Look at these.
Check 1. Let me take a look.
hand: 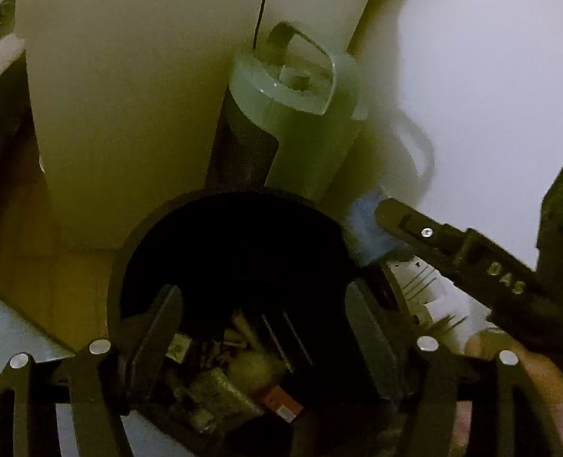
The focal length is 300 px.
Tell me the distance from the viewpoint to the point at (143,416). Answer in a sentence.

It's 108 mm away.

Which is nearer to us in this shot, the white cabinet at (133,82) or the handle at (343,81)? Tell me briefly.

The handle, by the look of it.

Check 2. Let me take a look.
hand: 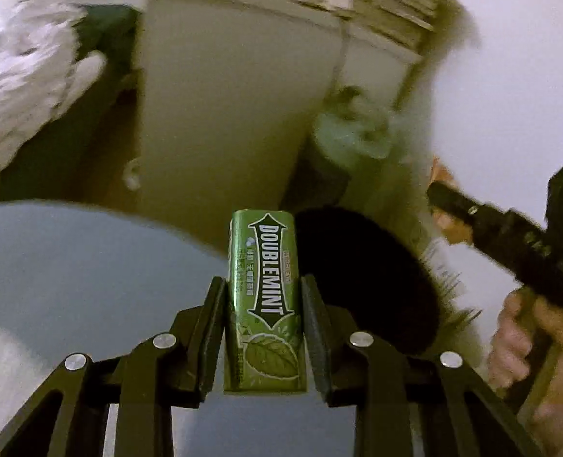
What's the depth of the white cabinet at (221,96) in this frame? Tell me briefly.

About 521 mm from the camera.

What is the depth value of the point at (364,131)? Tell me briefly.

Roughly 477 mm.

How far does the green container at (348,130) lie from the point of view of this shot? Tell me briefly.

About 488 mm.

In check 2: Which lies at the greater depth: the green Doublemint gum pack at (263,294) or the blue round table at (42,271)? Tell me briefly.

Looks like the blue round table.

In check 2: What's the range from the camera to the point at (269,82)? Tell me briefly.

Somewhere near 522 mm.

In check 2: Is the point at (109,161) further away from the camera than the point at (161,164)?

Yes

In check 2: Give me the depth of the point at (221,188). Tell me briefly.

678 mm.

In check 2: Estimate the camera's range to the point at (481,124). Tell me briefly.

Roughly 458 mm from the viewpoint.

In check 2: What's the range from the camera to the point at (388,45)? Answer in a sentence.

I'd estimate 507 mm.

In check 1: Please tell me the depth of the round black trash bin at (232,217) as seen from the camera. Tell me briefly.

Depth: 315 mm.

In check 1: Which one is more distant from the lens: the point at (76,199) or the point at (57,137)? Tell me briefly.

Looks like the point at (76,199).

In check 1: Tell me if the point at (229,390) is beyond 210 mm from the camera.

Yes

